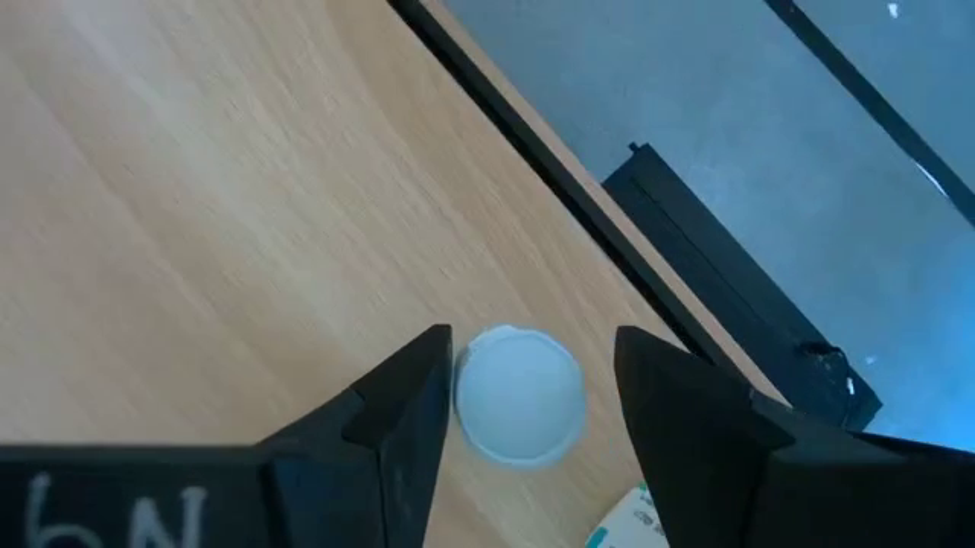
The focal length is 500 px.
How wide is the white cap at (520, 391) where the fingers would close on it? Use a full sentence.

The width across the white cap at (520, 391) works out to 2.6 cm.

